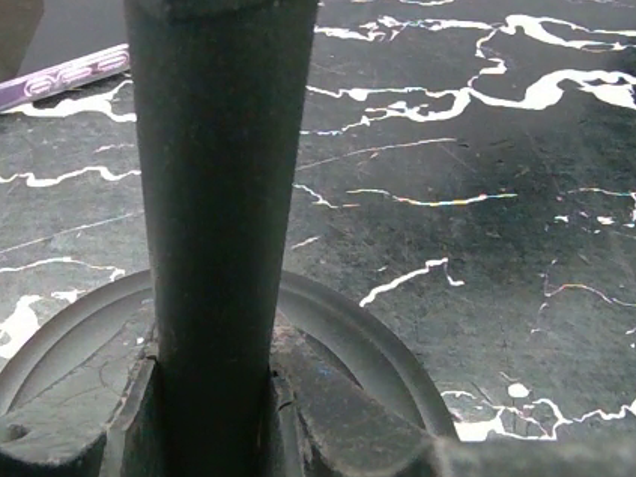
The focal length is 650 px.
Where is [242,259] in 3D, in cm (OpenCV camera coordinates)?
(-0.9, 0.2, 7.5)

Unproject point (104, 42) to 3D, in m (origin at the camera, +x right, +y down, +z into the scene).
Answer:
(-0.081, -0.074, 0.236)

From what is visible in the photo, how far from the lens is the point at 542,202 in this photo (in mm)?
219

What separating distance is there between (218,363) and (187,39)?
0.050 m

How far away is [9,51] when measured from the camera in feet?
0.744

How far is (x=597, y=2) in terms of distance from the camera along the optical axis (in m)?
0.307

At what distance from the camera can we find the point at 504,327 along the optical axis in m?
0.186

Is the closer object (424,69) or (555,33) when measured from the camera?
(424,69)

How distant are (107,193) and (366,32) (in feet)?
0.440

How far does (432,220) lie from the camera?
0.210 meters

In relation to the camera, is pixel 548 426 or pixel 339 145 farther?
pixel 339 145

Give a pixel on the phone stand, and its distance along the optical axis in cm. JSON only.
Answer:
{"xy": [209, 166], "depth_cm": 6.3}

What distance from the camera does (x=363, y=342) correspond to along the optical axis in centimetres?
16.2

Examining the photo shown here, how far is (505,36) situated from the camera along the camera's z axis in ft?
0.922

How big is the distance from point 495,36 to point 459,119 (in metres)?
0.059

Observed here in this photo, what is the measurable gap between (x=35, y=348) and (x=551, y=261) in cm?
14.8

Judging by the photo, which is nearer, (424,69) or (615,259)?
(615,259)

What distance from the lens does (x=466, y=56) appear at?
27.0 cm
